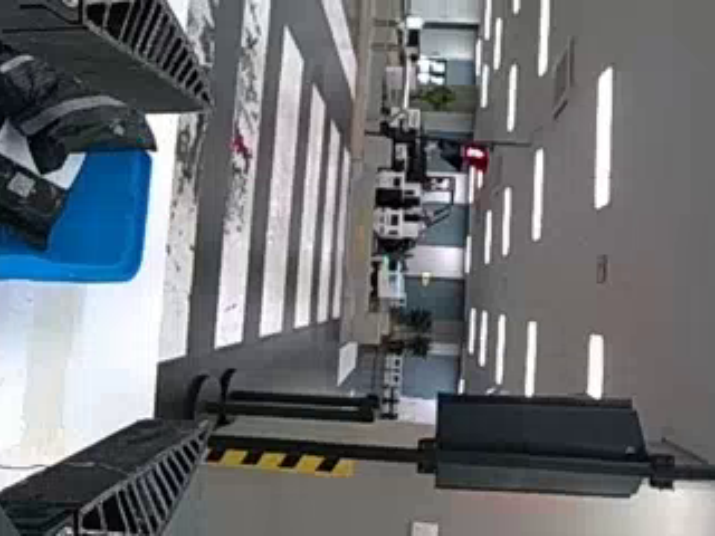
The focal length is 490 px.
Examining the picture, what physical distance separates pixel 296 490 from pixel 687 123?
312.0 cm

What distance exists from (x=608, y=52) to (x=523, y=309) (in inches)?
150.73

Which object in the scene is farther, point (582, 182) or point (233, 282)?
point (582, 182)

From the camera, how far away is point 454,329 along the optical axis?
1229.8cm

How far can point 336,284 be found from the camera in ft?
20.041

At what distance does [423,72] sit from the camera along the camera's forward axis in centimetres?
1156.7

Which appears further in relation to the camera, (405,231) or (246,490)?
(405,231)

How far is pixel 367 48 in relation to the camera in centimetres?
675.3

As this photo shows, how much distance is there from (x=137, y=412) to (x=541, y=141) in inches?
263.49

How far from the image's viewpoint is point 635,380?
3366 millimetres

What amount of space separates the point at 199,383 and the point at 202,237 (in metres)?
0.725

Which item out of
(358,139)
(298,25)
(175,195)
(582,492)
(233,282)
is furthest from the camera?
(358,139)

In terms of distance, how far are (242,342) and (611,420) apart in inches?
83.80

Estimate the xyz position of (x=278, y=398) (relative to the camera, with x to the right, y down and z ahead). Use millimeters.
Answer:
(-444, 741, 2784)

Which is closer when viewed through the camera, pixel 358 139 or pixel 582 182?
pixel 582 182

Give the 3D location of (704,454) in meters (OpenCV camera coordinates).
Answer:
(1.925, 1.039, 2.520)

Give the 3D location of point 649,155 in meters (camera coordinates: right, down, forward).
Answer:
(2.109, -0.819, 3.321)

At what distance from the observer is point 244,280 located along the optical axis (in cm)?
301.5

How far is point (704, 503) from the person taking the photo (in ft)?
6.989

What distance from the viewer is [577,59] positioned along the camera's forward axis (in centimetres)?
505.6

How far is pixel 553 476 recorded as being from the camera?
1.609 metres

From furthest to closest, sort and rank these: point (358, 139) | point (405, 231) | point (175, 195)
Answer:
point (405, 231), point (358, 139), point (175, 195)

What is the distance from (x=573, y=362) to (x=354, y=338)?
122.01 inches
